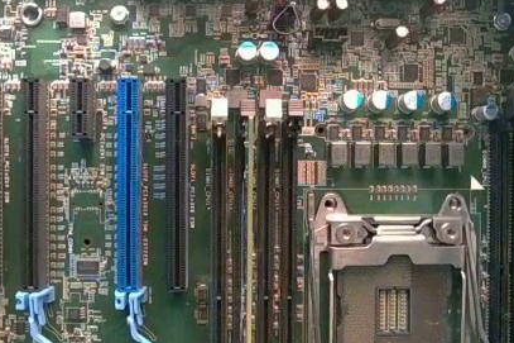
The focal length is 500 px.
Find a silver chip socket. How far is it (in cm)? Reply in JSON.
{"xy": [392, 308], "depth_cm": 22.3}
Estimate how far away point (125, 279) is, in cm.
21.2
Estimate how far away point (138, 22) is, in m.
0.22
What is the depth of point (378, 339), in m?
0.22
